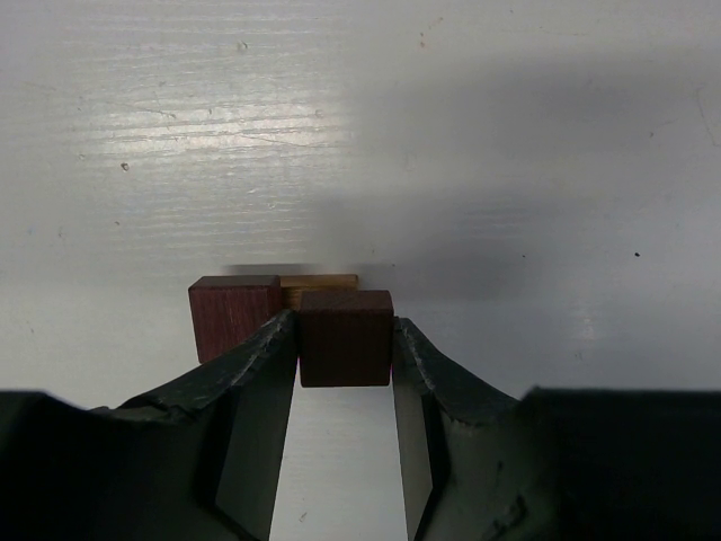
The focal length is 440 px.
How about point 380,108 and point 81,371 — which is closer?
point 380,108

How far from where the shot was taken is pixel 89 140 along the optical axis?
16.6cm

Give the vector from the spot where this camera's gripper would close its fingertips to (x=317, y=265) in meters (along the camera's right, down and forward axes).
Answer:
(-0.011, -0.020, 0.029)

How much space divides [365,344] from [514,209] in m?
0.079

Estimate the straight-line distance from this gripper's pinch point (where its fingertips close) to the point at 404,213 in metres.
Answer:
0.051

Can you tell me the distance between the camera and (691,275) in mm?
175

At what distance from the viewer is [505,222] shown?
0.561ft

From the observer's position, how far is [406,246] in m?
0.175

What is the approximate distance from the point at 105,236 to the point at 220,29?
0.092 metres

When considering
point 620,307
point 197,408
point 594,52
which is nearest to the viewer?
point 197,408

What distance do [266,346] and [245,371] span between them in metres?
0.018

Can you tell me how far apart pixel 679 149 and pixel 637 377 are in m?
0.095

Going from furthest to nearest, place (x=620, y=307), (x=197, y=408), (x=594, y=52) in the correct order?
(x=620, y=307), (x=594, y=52), (x=197, y=408)

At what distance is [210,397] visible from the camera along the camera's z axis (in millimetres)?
77

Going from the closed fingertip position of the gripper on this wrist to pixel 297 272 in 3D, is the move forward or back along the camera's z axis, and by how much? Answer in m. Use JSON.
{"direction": "forward", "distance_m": 0.030}

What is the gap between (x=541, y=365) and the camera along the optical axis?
7.44 inches

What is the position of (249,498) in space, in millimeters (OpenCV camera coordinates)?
(-23, 47, 91)

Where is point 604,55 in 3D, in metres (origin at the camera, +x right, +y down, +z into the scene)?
(0.085, -0.076, 0.152)

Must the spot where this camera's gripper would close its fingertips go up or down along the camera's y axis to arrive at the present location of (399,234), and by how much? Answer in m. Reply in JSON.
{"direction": "up", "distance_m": 0.032}

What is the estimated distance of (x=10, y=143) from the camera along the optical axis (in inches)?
6.60

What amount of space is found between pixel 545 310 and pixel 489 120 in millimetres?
80

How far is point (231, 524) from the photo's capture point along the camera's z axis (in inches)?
3.14

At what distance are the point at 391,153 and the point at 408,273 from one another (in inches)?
1.85

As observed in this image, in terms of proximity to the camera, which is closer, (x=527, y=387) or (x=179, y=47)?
(x=179, y=47)

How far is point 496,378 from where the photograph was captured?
19.1cm

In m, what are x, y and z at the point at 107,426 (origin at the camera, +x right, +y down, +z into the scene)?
(-0.025, 0.015, 0.043)
